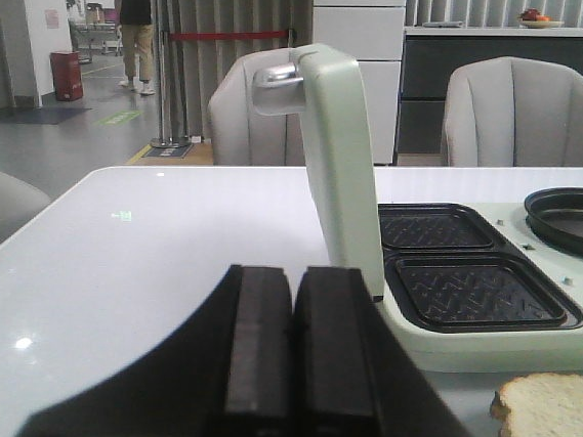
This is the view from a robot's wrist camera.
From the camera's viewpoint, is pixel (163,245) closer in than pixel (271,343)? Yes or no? No.
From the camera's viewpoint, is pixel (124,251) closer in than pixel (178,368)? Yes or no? No.
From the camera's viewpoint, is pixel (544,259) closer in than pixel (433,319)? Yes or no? No.
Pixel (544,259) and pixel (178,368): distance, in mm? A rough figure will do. 458 mm.
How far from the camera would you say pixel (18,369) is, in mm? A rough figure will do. 410 mm.
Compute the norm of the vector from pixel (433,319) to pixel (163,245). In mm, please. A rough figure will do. 362 mm.
